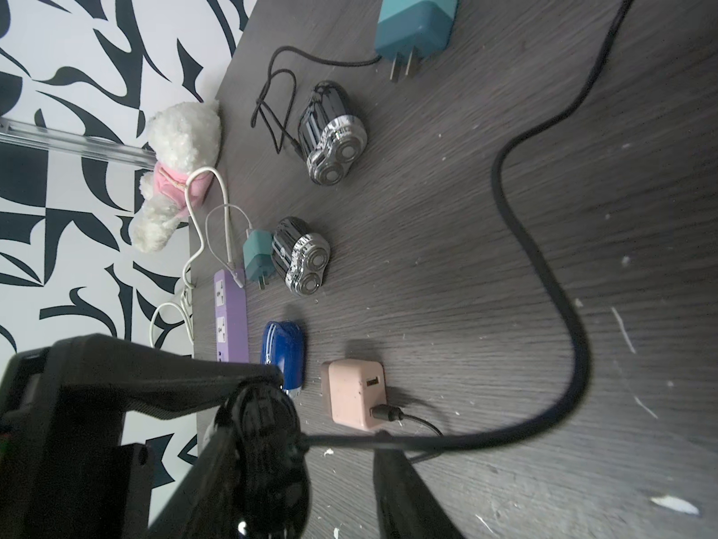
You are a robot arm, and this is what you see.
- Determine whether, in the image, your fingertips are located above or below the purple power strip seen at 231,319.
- Below
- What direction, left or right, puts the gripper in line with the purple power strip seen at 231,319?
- Left
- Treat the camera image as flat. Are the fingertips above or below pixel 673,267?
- Below
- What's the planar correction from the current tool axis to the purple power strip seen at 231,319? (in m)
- Left by 0.119m / down by 0.157m
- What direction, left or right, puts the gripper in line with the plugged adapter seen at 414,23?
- Right
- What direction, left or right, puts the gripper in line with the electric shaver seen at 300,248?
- Left
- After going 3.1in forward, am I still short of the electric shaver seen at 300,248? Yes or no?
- Yes
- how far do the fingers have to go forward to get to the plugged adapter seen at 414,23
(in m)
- Around 0.146m
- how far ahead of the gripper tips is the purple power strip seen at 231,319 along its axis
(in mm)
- Around 288mm
